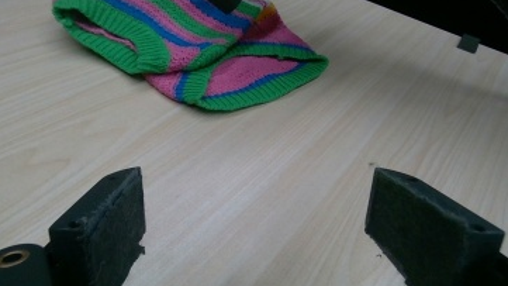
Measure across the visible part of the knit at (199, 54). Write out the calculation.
True size ≈ 19.7 cm
Opposite edges: (99, 54), (317, 54)
Size in the image = 317 - 99 = 218 px
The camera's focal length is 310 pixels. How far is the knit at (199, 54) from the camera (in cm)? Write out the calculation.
Depth = focal length · true size / size in the image = 310 · 19.7 / 218 = 28.0 cm
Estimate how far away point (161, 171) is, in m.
0.190
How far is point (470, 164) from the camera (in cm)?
22.9
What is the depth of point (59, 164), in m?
0.184
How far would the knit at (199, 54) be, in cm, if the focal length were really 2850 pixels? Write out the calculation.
Depth = focal length · true size / size in the image = 2850 · 19.7 / 218 = 257.5 cm
